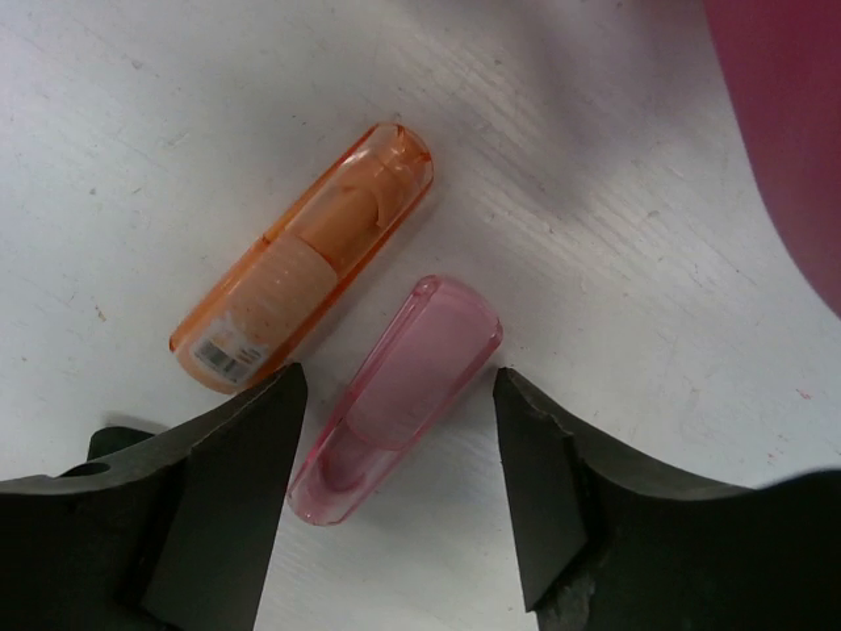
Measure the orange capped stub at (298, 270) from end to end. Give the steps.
Physical size: about 8.5 cm
Edges: (198, 381), (419, 138)
Size in pixels = sqrt((419 - 198)^2 + (381 - 138)^2) = 328 px
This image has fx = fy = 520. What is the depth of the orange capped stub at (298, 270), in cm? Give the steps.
Distance = focal length * physical size / size in pixels = 520 * 8.5 / 328 = 13.5 cm
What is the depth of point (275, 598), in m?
0.174
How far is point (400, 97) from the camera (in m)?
0.126
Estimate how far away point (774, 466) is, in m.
0.157
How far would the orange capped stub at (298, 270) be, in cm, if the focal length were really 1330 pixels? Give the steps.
Distance = focal length * physical size / size in pixels = 1330 * 8.5 / 328 = 34.5 cm
